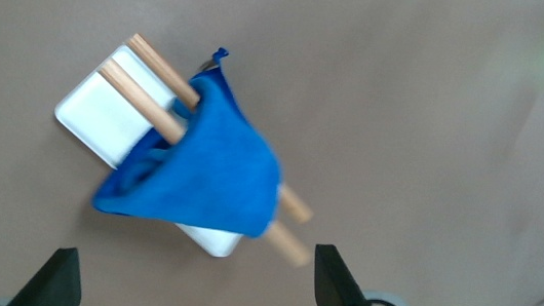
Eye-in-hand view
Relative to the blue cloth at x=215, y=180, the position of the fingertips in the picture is lower.
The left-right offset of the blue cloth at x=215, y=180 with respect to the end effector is 3 millimeters to the right.
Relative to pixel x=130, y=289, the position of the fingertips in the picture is higher.
